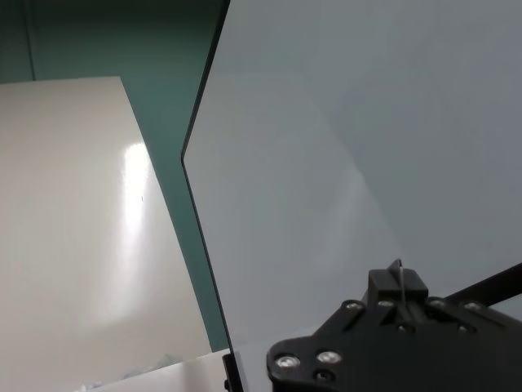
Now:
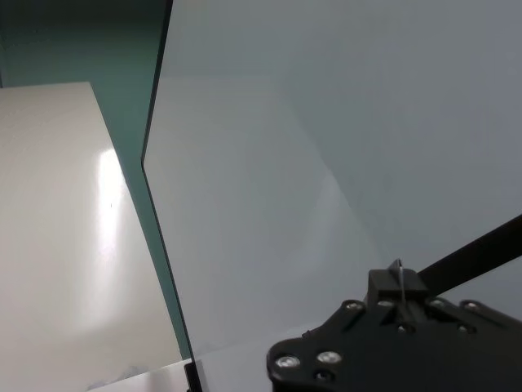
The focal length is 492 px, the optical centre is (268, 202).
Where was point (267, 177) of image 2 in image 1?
[333, 172]
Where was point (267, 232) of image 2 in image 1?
[330, 225]
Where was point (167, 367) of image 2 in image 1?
[203, 358]
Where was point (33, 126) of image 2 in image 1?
[66, 120]
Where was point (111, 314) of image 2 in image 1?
[143, 305]
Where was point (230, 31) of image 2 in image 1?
[296, 29]
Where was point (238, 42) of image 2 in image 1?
[306, 39]
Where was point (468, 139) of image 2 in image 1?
out of view
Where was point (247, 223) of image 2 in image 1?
[305, 217]
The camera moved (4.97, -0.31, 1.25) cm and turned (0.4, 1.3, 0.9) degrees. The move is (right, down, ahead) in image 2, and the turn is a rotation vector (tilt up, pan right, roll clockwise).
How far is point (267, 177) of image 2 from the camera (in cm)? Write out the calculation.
In image 1: (333, 172)
Lens distortion: small
Corrected for the turn = (333, 172) rotated by (-0.4, -1.3, -0.9) degrees = (321, 175)
Parallax in x = 321 − 267 = 54 px
Pixels from centre = 321 − 268 = 53 px
Depth = (focal length × move right − pixels from centre × move ahead) ÷ parallax = (492 × 4.97 − 53 × 1.25) ÷ 54 = (2445.24 − 66.25) ÷ 54 = 2378.99 ÷ 54 = 44.1 cm
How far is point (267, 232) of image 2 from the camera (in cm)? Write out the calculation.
In image 1: (330, 225)
Lens distortion: small
Corrected for the turn = (330, 225) rotated by (-0.4, -1.3, -0.9) degrees = (319, 227)
Parallax in x = 319 − 267 = 52 px
Pixels from centre = 319 − 268 = 51 px
Depth = (focal length × move right − pixels from centre × move ahead) ÷ parallax = (492 × 4.97 − 51 × 1.25) ÷ 52 = (2445.24 − 63.75) ÷ 52 = 2381.49 ÷ 52 = 45.8 cm
